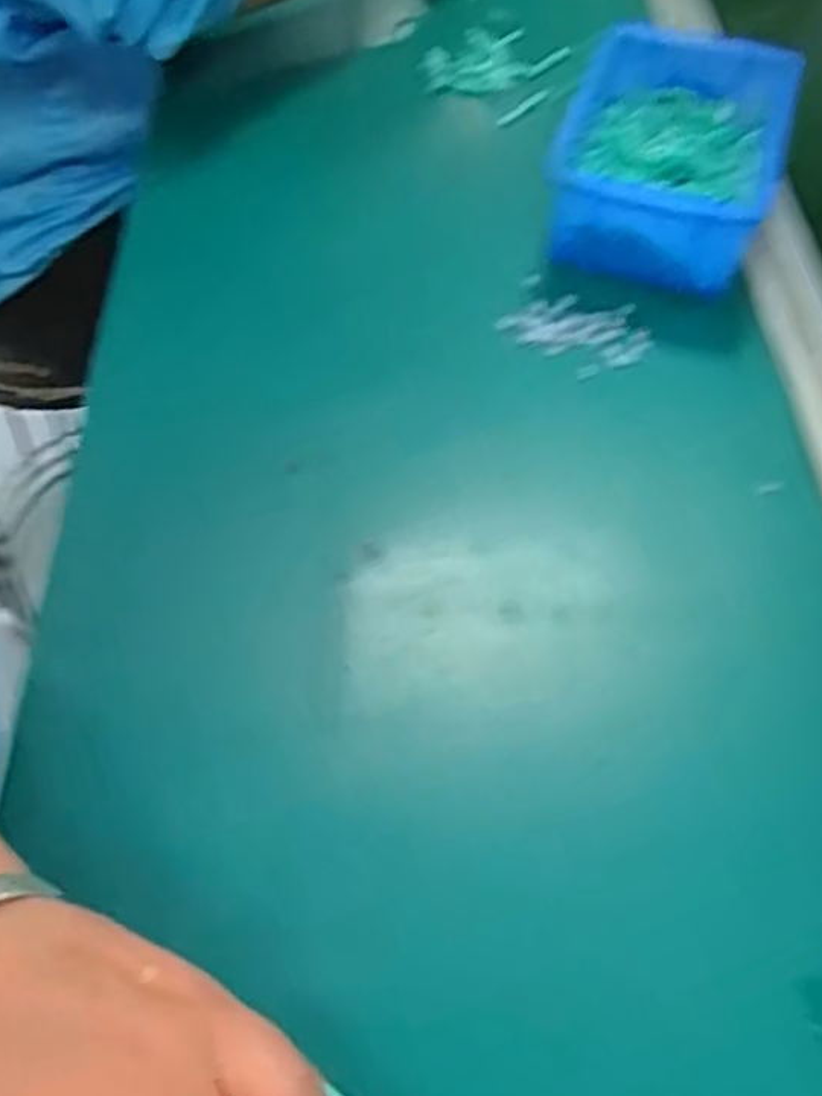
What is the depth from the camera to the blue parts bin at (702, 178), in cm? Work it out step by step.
Edge pixels: (696, 33), (640, 284)
Real span across the view ≈ 12.8 cm
Span in the image = √((696 - 640)² + (284 - 33)²) = 257 px
Focal length ≈ 1040 px
Distance = focal length × real span / span in the image = 1040 × 12.8 / 257 = 51.8 cm
